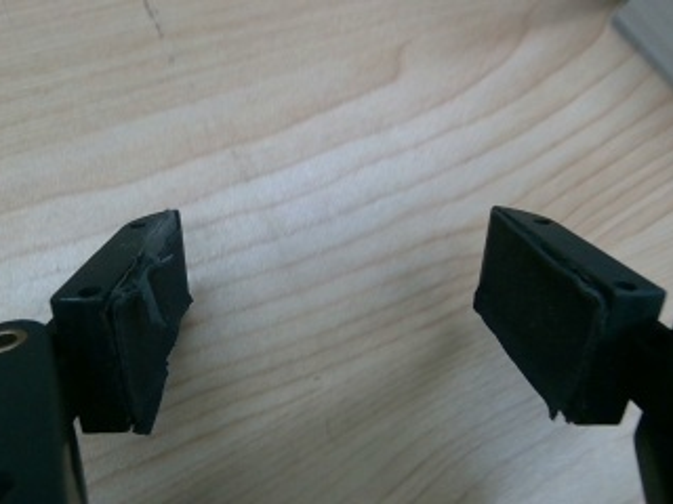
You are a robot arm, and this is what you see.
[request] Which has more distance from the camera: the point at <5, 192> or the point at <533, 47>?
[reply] the point at <533, 47>
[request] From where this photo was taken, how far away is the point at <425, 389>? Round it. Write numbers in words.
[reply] five inches
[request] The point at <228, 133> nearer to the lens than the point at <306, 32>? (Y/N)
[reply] Y
